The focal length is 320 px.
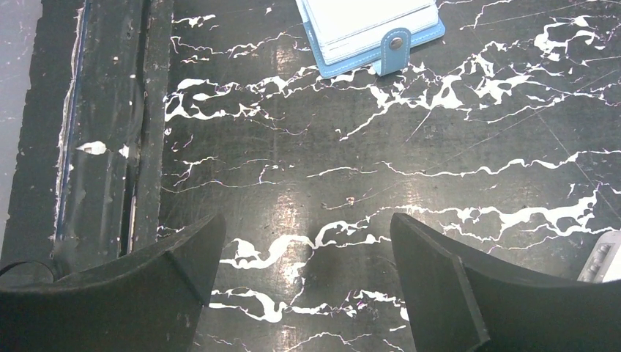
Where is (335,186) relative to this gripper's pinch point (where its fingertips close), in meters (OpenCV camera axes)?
(0.020, -0.013, 0.098)

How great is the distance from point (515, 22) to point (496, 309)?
26.4cm

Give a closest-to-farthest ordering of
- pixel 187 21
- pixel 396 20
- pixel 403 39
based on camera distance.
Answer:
pixel 403 39
pixel 396 20
pixel 187 21

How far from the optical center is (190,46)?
0.29 metres

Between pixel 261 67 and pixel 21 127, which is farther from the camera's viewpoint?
pixel 21 127

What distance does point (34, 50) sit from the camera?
32.6 centimetres

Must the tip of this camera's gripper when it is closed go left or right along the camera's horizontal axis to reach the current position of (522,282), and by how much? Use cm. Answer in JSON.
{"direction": "right", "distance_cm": 4.4}

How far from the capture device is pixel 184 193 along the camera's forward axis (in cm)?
26.8

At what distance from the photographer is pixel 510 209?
222 millimetres

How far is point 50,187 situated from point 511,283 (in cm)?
36.3

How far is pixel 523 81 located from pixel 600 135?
0.06 metres

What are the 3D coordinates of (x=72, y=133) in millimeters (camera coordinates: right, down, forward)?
(-229, -44, 302)

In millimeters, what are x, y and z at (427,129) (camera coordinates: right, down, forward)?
(89, -38, 242)

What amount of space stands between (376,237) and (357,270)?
0.03 metres

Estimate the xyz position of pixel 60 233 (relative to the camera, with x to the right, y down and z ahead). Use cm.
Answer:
(-22.6, 4.9, 28.3)

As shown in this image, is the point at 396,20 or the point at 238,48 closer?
the point at 396,20

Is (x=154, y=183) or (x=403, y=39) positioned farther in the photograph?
(x=154, y=183)

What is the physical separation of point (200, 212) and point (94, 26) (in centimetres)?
23.2

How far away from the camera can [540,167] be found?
22.4 centimetres

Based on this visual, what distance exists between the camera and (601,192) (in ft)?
0.70

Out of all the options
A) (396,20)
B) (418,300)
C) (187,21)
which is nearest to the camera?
(418,300)

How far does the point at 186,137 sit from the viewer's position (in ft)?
0.91

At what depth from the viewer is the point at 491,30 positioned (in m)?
0.25

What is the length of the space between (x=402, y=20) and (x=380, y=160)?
109 mm

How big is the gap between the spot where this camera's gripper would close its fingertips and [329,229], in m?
0.10

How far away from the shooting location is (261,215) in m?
0.25

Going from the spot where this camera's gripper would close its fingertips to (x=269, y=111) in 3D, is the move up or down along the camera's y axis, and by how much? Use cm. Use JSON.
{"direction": "up", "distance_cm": 7.6}
